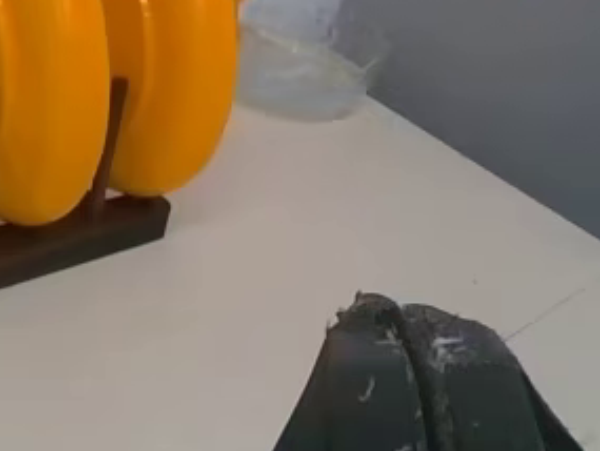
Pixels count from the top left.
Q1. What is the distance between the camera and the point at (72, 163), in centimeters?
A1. 36.2

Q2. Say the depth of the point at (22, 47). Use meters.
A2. 0.336

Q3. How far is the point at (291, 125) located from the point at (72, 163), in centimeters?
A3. 36.1

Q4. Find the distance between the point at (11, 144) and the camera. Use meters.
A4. 0.365

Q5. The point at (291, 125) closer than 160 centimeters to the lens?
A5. yep

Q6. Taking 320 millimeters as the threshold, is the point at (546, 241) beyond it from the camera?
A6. yep

